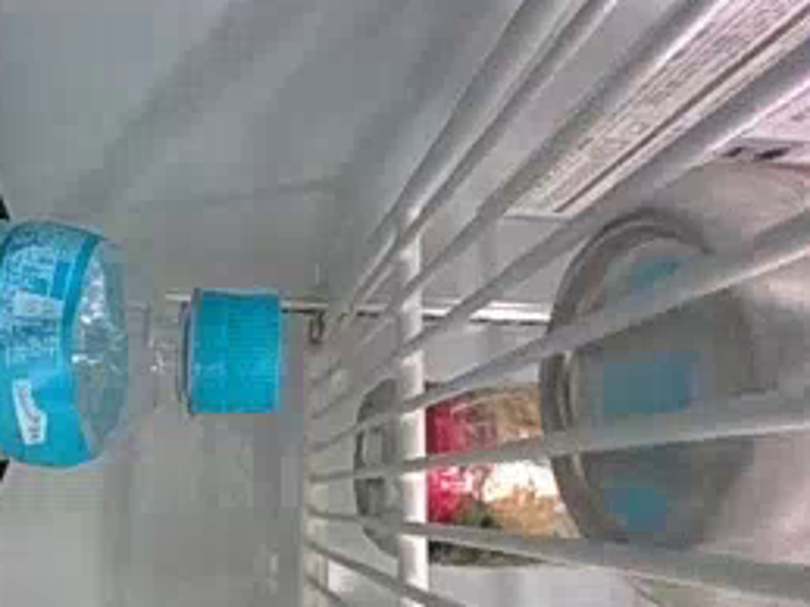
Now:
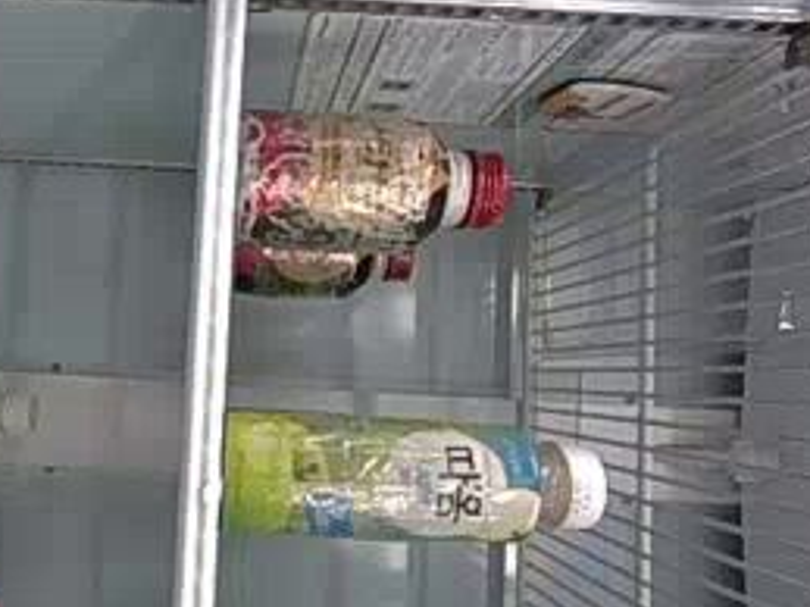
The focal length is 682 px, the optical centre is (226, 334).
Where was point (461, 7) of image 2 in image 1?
out of view
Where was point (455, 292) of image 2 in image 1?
hidden
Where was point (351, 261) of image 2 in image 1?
hidden
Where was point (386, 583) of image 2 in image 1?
out of view
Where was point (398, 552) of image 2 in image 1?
out of view
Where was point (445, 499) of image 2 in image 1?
out of view
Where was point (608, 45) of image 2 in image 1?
out of view
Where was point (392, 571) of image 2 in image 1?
out of view
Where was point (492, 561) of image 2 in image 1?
out of view
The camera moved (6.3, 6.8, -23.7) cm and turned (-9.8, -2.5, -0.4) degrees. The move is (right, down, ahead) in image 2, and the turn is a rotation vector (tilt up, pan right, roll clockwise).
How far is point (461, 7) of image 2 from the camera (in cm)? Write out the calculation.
In image 1: out of view, so can't triangulate
Estimated depth ~ 32.5 cm
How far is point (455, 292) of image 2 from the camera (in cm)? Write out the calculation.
In image 1: hidden, so can't triangulate
Estimated depth ~ 63.8 cm
